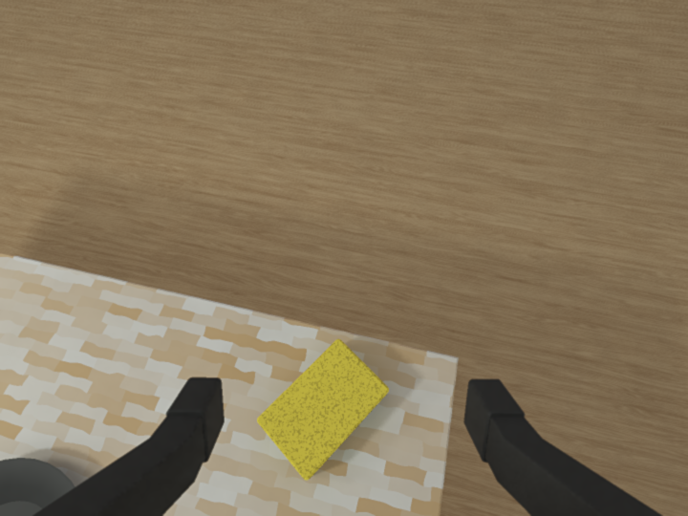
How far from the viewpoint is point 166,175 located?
130.6 cm

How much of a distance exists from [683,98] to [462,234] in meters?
0.998

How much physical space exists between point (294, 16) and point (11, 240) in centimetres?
135.9

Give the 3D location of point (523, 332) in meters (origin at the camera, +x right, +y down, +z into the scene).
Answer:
(0.489, 0.202, 1.039)

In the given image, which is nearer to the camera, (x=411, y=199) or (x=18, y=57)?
(x=411, y=199)

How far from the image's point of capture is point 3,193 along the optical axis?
130.1cm

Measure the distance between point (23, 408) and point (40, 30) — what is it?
1.960m

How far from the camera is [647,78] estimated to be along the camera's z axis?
1.403m

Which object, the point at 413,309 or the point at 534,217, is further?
the point at 534,217

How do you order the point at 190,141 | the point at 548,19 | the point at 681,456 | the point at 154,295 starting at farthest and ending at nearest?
the point at 548,19, the point at 190,141, the point at 681,456, the point at 154,295

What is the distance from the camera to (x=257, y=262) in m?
1.157

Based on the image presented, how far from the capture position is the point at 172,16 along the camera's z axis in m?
1.659

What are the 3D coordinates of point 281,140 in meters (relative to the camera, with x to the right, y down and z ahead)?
(-0.222, -0.415, 1.349)

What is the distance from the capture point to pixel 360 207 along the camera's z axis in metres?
1.222

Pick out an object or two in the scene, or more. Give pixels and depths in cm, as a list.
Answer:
- sponge (322, 408): 36.6 cm

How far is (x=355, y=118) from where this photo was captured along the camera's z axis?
4.519 ft

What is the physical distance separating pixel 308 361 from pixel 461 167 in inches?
41.06

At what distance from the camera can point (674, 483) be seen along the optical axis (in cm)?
88.3
